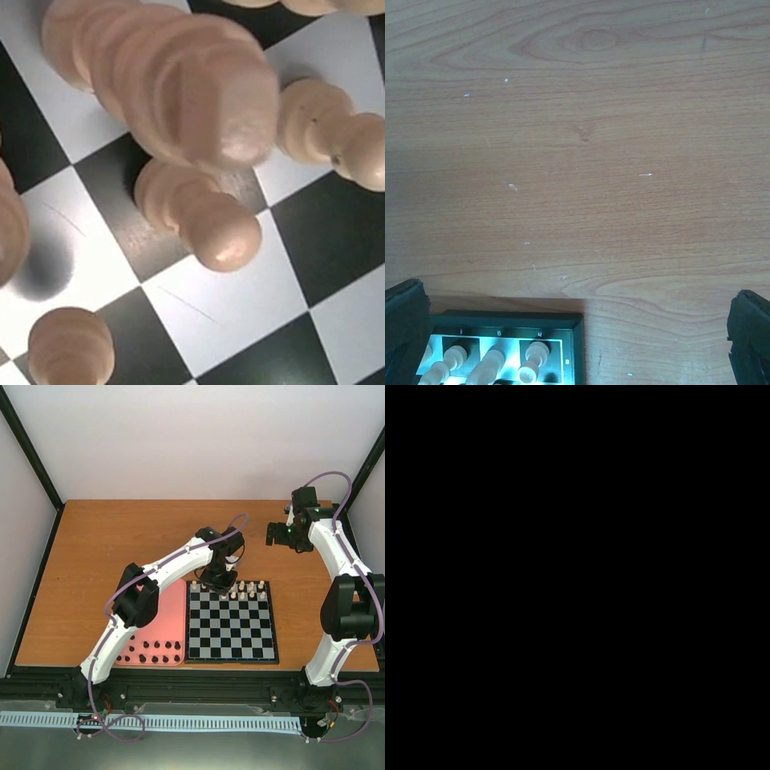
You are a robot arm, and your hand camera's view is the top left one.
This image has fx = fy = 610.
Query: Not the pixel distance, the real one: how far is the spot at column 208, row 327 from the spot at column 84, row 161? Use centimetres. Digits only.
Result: 5
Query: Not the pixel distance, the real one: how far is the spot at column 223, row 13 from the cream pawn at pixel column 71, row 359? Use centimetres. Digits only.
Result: 7
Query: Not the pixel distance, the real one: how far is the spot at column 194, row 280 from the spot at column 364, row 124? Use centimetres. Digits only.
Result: 5
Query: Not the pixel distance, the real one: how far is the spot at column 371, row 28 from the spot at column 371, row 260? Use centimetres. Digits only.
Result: 5
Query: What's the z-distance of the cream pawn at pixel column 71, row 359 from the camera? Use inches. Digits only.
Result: 4
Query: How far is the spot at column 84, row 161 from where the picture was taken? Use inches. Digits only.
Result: 4
